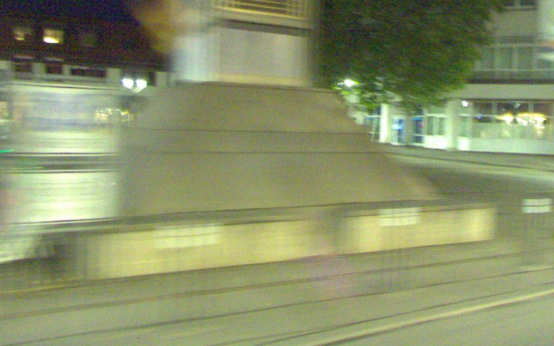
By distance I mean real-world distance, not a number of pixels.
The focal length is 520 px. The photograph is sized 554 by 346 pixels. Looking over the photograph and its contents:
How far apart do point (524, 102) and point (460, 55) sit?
20078 mm

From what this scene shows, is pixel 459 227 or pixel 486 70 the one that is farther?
pixel 486 70

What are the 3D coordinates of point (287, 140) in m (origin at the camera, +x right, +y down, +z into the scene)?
(0.13, -0.42, 6.83)

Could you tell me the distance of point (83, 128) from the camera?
15.2 ft

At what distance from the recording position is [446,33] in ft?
69.2

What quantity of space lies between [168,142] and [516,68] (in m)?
31.0

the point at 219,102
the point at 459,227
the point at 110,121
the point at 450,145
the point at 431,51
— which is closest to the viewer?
the point at 110,121

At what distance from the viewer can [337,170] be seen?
691 centimetres

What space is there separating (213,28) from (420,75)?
17090 mm

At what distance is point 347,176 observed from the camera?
6.94 metres

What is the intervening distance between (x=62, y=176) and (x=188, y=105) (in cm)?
219

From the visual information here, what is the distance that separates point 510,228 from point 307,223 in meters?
3.33

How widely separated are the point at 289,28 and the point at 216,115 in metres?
2.10

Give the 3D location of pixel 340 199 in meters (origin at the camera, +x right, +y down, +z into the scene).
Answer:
(0.78, 0.31, 6.51)

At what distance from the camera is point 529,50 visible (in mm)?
32436

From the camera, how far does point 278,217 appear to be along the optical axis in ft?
18.9

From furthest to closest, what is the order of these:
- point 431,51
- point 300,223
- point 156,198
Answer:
1. point 431,51
2. point 300,223
3. point 156,198

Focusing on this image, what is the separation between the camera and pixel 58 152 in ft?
14.9

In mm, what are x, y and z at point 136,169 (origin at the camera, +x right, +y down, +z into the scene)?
(-1534, -40, 5640)

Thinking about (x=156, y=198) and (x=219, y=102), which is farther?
(x=219, y=102)

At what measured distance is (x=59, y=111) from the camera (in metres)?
4.50

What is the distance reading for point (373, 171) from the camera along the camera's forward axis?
717 centimetres

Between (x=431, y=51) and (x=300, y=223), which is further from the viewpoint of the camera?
(x=431, y=51)
